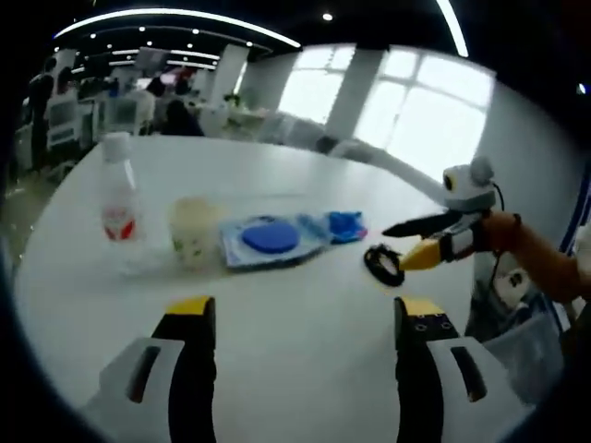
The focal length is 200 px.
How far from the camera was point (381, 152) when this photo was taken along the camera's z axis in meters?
2.411

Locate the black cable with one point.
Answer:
[381,264]

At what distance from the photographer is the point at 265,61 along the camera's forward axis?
167.42 inches

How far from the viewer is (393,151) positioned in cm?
230.5

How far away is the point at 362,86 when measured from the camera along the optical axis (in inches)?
96.16

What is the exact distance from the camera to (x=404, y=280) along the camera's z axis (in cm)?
36.4

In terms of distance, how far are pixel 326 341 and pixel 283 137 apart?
251.3 cm

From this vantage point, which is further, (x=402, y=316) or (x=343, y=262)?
(x=343, y=262)

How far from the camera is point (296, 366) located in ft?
0.560

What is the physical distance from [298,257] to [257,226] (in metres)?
0.096

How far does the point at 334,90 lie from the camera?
2890 mm

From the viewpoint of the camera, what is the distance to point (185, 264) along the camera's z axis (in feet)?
0.743

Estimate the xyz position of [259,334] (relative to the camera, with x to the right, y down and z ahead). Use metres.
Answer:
(-0.051, 0.137, 0.195)

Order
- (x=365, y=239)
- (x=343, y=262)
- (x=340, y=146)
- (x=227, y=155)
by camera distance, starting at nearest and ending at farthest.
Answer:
(x=343, y=262)
(x=365, y=239)
(x=227, y=155)
(x=340, y=146)

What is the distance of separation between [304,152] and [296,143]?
55.37 inches

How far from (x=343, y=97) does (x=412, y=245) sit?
298.1 cm

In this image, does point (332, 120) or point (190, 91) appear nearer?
point (332, 120)

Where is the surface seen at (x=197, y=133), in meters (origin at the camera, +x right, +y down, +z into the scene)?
(-1.252, -0.977, 1.917)
